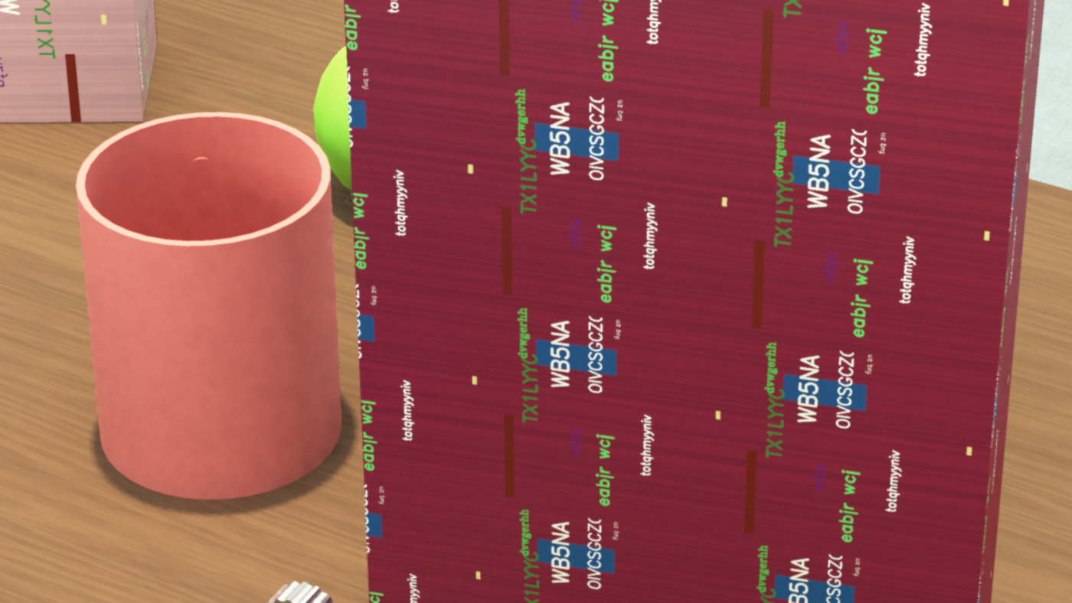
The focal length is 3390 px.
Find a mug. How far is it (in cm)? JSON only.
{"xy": [211, 314], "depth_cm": 120.9}
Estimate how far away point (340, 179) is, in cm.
140.6
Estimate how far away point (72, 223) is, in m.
1.41
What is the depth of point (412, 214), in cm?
105.6
